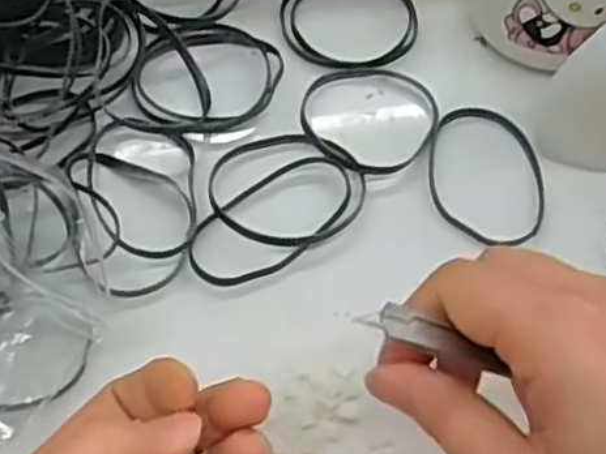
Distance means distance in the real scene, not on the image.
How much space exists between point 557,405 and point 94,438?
0.378 feet

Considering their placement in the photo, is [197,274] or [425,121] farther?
[425,121]

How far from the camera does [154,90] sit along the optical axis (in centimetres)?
37.0

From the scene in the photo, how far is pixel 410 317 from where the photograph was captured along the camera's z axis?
0.761ft

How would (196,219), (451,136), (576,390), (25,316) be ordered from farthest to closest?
(451,136) > (196,219) > (25,316) > (576,390)

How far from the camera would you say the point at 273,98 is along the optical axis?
373mm

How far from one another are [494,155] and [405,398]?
15.0 cm

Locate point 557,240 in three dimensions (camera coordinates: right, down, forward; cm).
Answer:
(10.3, 0.6, 34.1)

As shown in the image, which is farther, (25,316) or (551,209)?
(551,209)

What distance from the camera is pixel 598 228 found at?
1.136 feet

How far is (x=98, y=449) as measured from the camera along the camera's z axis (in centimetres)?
20.6

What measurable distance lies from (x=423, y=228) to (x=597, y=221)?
7.3 centimetres

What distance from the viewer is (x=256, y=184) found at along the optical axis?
1.121ft

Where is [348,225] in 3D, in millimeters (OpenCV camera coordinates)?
(18, -1, 339)

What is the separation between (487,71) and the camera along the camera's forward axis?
0.39 metres

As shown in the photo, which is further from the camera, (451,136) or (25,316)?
(451,136)

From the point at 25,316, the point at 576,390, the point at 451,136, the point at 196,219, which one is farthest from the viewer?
the point at 451,136

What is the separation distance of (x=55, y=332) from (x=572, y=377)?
0.18 metres

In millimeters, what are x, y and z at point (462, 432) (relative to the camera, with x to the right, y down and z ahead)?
(45, 58, 235)

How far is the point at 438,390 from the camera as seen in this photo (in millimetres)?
245

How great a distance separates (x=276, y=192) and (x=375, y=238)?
0.04m

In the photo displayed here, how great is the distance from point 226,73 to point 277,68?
0.02 metres

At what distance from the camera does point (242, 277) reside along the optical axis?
1.058 ft
